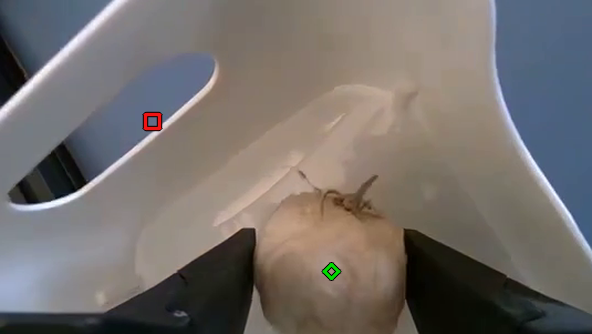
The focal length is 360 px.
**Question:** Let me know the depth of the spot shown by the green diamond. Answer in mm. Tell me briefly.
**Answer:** 88 millimeters, roughly.

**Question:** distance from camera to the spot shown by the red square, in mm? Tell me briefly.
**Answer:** Looks like 146 millimeters.

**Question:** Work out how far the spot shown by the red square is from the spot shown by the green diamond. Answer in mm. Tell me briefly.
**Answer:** About 100 millimeters.

